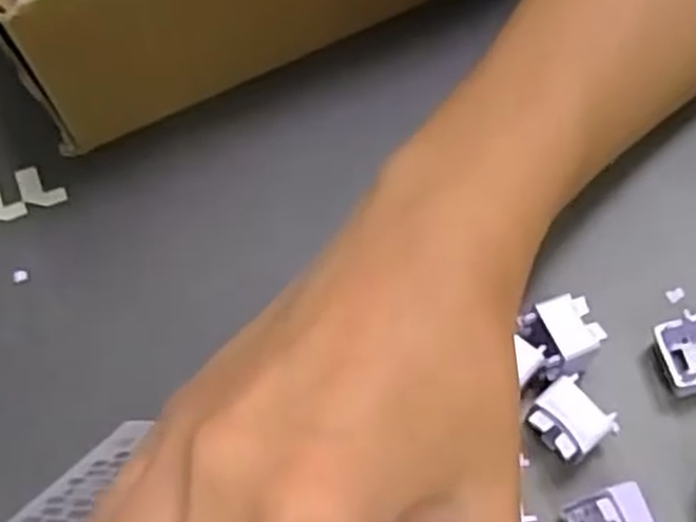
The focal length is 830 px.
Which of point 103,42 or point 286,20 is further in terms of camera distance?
point 286,20

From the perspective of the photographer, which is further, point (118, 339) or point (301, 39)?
point (301, 39)

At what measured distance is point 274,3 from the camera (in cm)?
27.7

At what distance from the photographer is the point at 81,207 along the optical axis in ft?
0.921

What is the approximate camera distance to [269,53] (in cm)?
29.7

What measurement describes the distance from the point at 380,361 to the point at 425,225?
0.041 metres

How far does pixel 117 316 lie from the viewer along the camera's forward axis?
266 mm

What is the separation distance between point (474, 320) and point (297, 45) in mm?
147

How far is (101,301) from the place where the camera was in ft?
0.880

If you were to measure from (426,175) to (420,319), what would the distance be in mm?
43

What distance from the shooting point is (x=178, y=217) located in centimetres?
28.0

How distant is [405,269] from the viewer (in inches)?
7.79

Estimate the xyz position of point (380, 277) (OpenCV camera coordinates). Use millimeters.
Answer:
(8, 4, 197)

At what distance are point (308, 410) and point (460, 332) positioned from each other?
0.042m

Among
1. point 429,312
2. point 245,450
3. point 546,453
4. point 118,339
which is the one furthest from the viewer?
point 118,339

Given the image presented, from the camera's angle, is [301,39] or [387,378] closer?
[387,378]

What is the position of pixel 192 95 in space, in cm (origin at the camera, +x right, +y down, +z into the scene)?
(-5.4, -5.8, 29.4)

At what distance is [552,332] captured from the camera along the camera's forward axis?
238 millimetres

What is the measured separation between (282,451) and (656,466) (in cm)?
12.6

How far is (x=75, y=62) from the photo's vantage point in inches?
9.98

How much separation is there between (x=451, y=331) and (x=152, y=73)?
14.4 centimetres

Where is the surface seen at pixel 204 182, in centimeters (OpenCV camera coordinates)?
(-4.9, -2.7, 28.7)

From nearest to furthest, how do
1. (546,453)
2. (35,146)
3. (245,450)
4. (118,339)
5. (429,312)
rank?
(245,450) → (429,312) → (546,453) → (118,339) → (35,146)
